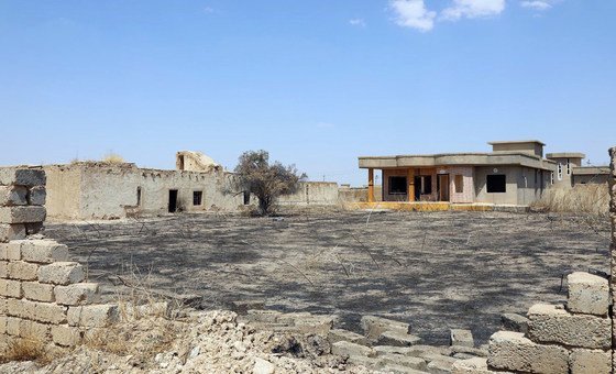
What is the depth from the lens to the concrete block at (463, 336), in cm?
642.2
